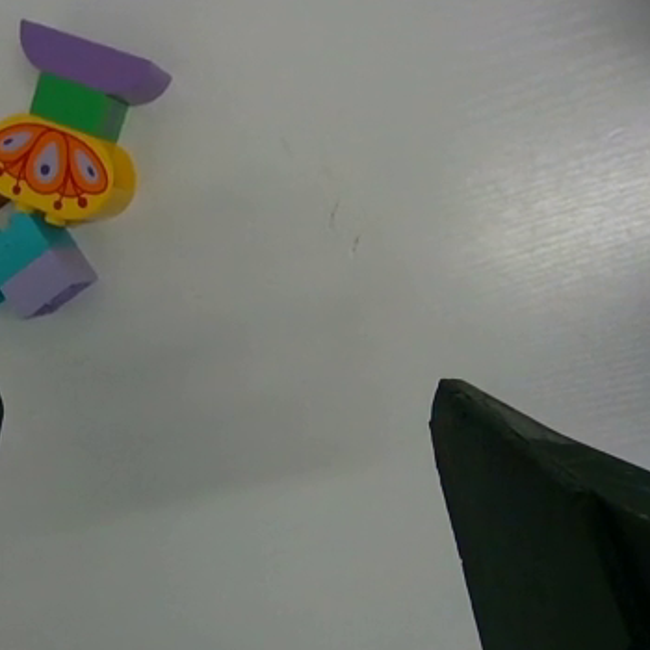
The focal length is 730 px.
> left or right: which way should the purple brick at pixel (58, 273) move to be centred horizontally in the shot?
right
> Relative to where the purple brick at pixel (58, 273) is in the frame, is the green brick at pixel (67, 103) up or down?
up
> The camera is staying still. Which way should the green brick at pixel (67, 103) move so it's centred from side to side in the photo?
right
